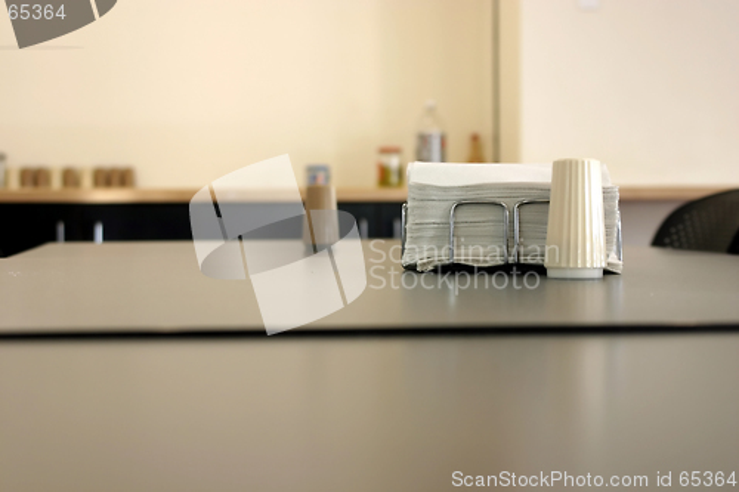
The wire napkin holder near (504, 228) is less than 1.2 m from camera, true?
yes
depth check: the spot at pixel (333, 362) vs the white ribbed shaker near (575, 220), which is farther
the white ribbed shaker near (575, 220)
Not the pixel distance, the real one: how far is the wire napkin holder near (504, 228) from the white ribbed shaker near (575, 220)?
roughly 0.065 m
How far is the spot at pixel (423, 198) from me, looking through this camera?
roughly 0.772 m
